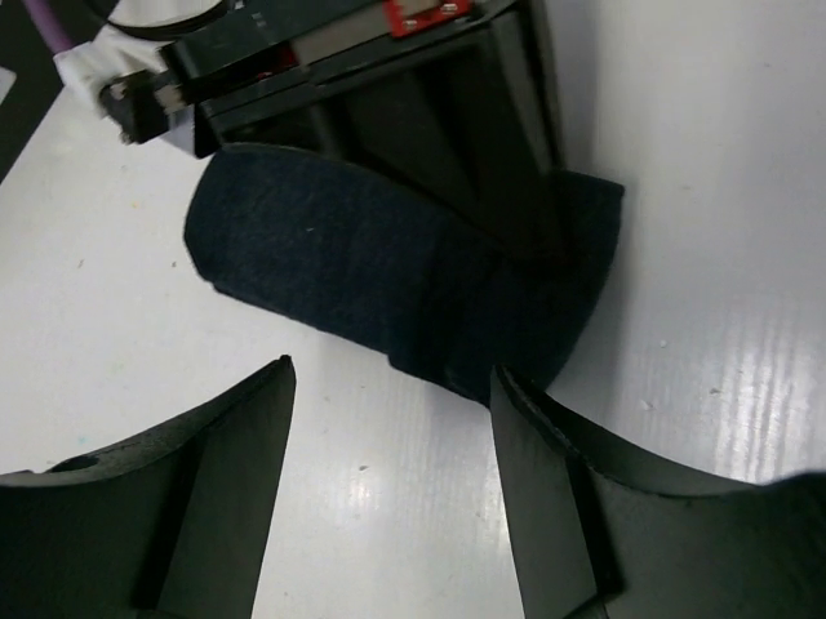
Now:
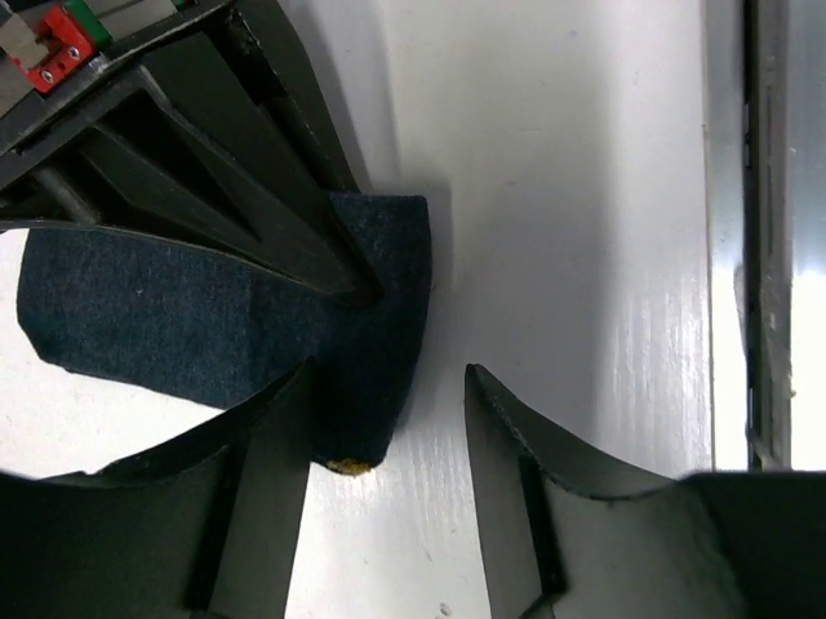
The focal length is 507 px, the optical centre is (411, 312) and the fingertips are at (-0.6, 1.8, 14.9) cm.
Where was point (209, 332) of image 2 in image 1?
[382, 274]
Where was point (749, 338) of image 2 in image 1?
out of view
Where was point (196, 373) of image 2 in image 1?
[355, 310]
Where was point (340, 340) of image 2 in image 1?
[526, 299]
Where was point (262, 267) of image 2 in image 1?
[466, 223]
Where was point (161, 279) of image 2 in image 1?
[336, 221]
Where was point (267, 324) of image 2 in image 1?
[441, 277]
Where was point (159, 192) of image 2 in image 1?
[401, 141]
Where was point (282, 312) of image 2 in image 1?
[455, 269]
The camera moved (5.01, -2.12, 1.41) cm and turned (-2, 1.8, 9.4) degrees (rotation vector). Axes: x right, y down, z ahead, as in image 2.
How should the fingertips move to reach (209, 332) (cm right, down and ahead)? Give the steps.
Same point in image 1: (382, 274)
Lens distortion: small
Corrected for the turn = (382, 274) rotated by (2, -1.8, -9.4) degrees = (359, 263)
Shift in x = 359 - 209 = 150 px
Pixels from centre = 359 - 411 = -52 px
Depth = (focal length * move right - pixels from centre * move ahead) / shift = (507 * 5.01 - (-52) * 1.41) / 150 = (2540.07 - (-73.32)) / 150 = 2613.39 / 150 = 17.4 cm
Right of the camera = (x - centre x) * depth / focal length = (209 - 411) * 17.4 / 507 = -6.9 cm
Down from the camera = (y - centre y) * depth / focal length = (332 - 312) * 17.4 / 507 = 0.7 cm
Offset = (right, down, depth) - fingertips = (-6.9, 0.7, 17.4) - (-0.6, 1.8, 14.9) = (-6.3, -1.1, 2.5) cm
Would closing now pinch that exact spot? no
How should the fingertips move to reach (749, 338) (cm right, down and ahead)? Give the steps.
Same point in image 1: out of view, so can't triangulate
Depth ≈ 13.0 cm
Right of the camera = (x - centre x) * depth / focal length = (749 - 411) * 13.0 / 507 = 8.7 cm
Down from the camera = (y - centre y) * depth / focal length = (338 - 312) * 13.0 / 507 = 0.7 cm
Offset = (right, down, depth) - fingertips = (8.7, 0.7, 13.0) - (-0.6, 1.8, 14.9) = (9.3, -1.1, -1.9) cm
Would closing now pinch that exact spot? no
